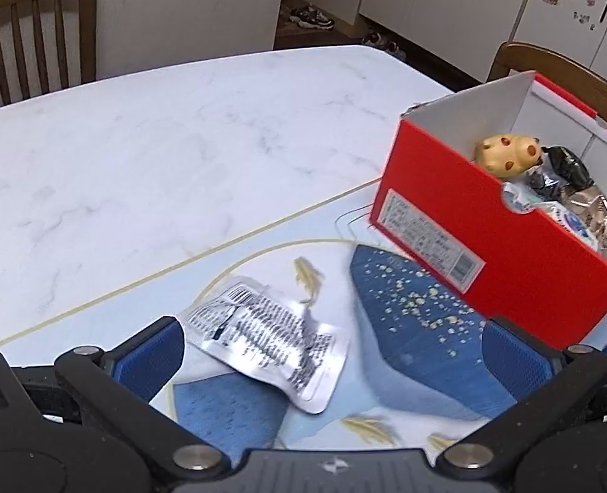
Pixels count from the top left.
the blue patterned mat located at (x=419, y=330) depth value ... 13 in
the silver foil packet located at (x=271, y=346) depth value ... 11 in
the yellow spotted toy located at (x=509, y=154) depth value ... 18 in
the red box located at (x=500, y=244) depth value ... 12 in
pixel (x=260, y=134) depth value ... 18 in
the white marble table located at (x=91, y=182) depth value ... 15 in
